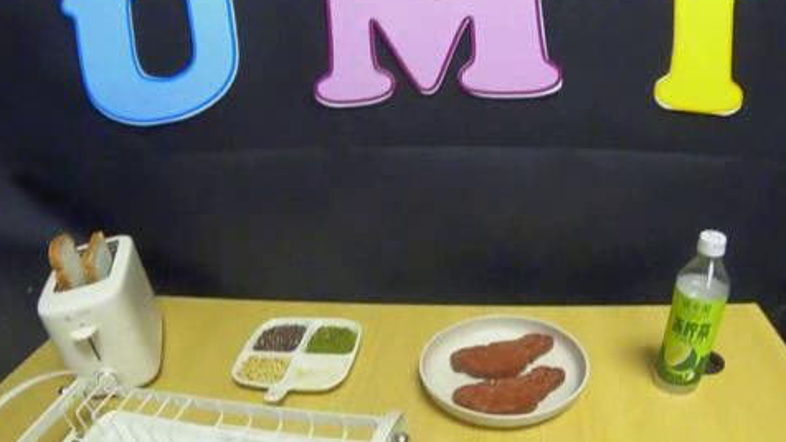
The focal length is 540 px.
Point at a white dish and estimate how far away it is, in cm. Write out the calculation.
Location: (481, 330)
Endpoints: (420, 371), (587, 371)
Span in pixels = 587 - 420 = 167 px
Physical span ≈ 20.4 cm
Depth = focal length * physical span / span in pixels = 540 * 20.4 / 167 = 66.0 cm
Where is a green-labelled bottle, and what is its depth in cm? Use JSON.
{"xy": [700, 284], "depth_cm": 50.8}
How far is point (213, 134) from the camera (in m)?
0.774
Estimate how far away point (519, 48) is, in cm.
68.3
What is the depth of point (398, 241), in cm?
84.5
